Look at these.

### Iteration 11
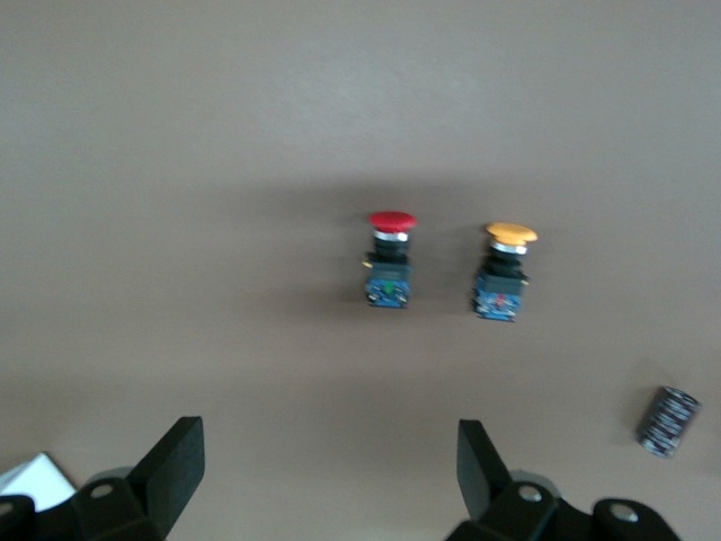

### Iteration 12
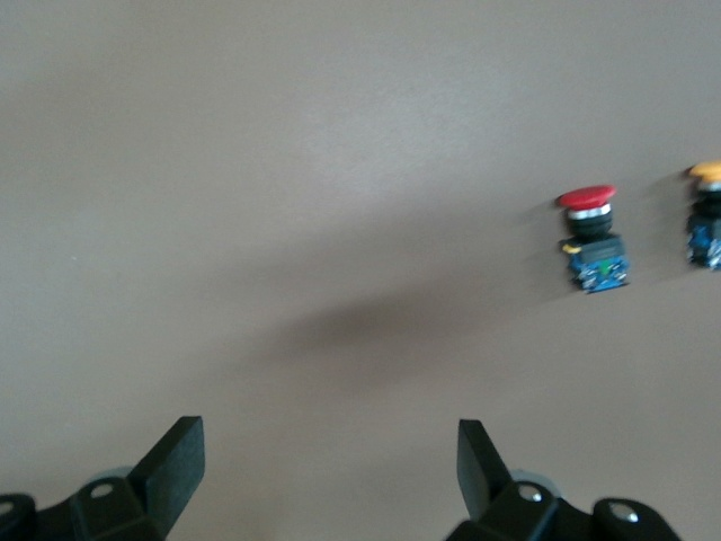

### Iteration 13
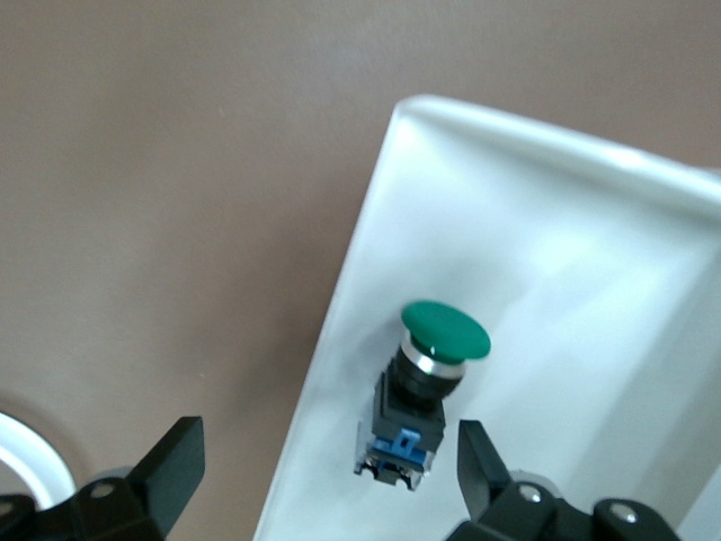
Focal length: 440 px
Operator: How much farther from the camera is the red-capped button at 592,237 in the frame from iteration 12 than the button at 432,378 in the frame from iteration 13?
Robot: 0.15 metres
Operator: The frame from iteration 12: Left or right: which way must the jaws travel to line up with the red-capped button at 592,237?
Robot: Right
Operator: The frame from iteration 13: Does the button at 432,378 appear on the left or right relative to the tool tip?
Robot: Right
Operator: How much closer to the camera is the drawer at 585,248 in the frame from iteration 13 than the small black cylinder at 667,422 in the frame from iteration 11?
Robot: 0.20 metres
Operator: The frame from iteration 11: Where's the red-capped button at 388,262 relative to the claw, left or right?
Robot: Right
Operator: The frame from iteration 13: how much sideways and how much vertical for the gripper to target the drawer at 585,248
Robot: 0.12 metres right / 0.07 metres up
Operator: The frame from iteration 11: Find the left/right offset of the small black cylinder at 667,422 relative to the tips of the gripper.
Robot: 0.30 metres right
